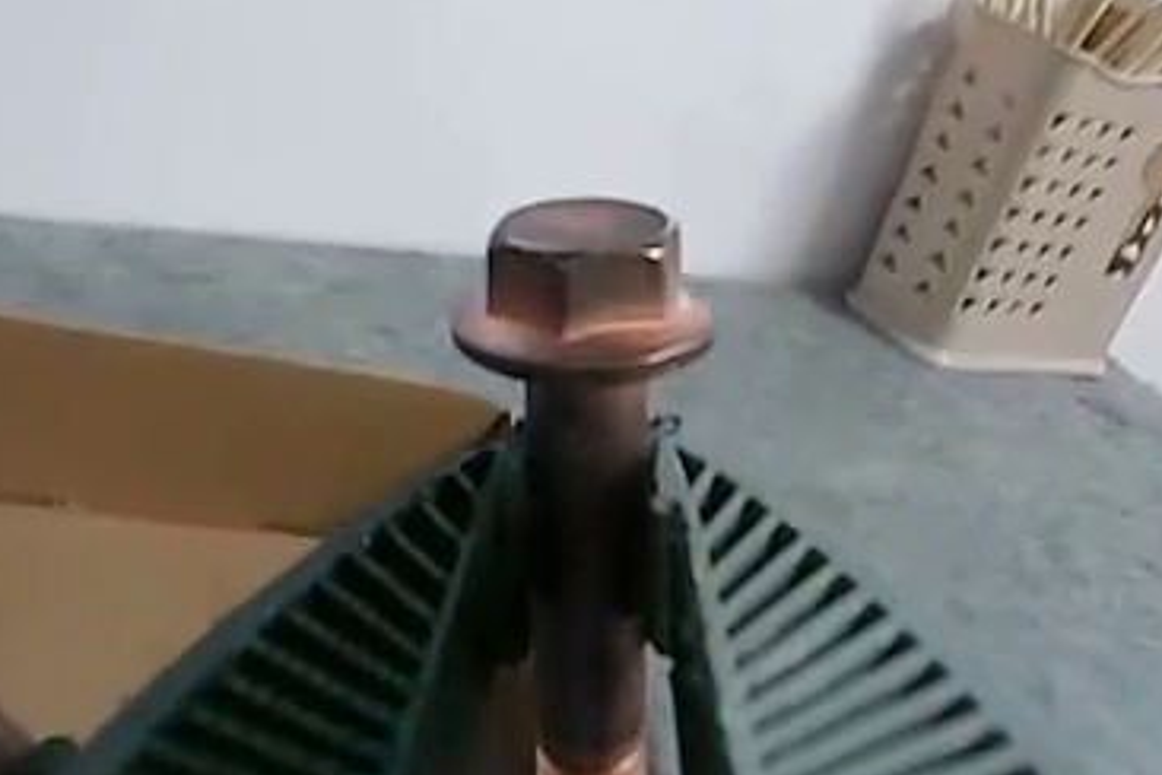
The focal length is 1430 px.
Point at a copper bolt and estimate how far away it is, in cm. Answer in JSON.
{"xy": [585, 439], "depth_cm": 12.0}
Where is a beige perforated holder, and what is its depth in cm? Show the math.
Location: (1042, 192)
Endpoints: (980, 367), (1097, 65)
Span in pixels = √((1097 − 980)² + (367 − 65)²) = 324 px
Physical span ≈ 14.9 cm
Distance = focal length × physical span ÷ span in pixels = 1430 × 14.9 ÷ 324 = 65.8 cm
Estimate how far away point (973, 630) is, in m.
0.455
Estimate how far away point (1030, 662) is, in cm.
45.0
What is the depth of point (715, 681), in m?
0.094
